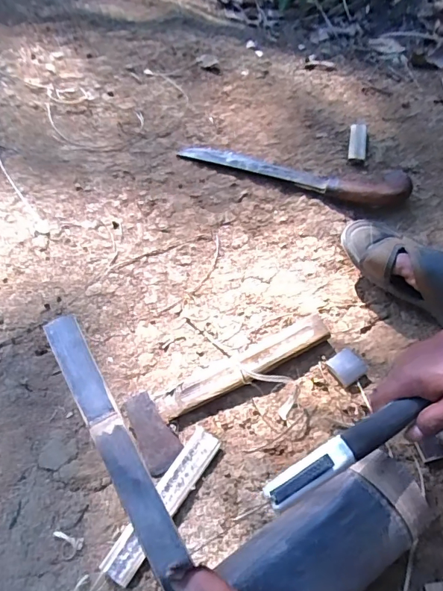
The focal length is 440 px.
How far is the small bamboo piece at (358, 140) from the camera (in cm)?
80.1
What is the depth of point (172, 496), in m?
0.457
